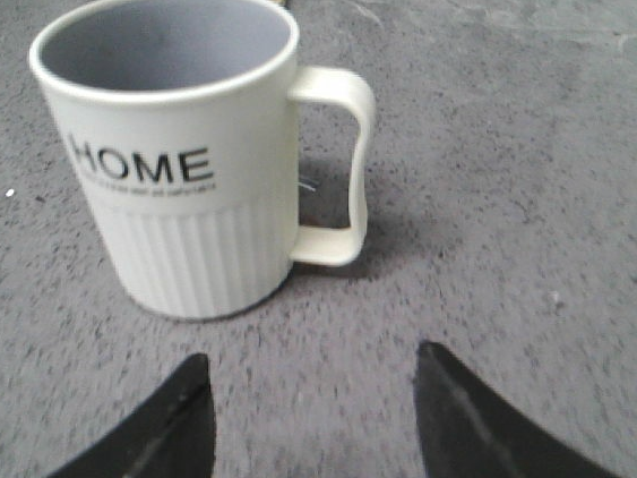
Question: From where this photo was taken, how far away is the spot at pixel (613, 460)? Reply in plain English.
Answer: It's about 17.5 centimetres away.

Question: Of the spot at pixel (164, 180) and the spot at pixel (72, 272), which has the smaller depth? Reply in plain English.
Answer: It looks like the spot at pixel (164, 180) is nearer.

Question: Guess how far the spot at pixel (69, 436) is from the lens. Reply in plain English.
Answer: Roughly 17.9 centimetres from the viewpoint.

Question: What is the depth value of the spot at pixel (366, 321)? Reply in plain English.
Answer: Close to 21.4 centimetres.

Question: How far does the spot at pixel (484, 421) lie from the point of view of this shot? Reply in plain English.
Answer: Somewhere near 8.3 centimetres.

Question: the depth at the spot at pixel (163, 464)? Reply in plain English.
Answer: About 7.8 centimetres from the camera.

